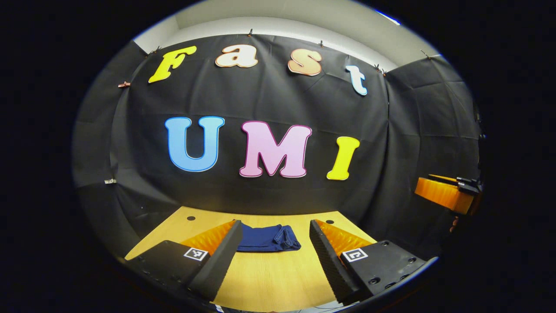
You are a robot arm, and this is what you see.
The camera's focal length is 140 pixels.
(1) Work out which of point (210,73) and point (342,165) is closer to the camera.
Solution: Point (210,73).
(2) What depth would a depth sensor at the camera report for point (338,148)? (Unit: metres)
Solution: Roughly 0.817m.
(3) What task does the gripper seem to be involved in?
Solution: It seems to be handling or folding a piece of clothing.
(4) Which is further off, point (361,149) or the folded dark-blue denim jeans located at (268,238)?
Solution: Point (361,149).
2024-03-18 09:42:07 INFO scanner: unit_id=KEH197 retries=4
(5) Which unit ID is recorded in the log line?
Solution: The unit ID is KEH197.
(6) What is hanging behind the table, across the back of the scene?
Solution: It is a large black cloth backdrop.
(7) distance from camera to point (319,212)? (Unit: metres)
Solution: Roughly 0.884m.
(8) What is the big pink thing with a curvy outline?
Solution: It is a cut-out letter M.
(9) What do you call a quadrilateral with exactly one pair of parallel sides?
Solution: A trapezoid (or trapezium)
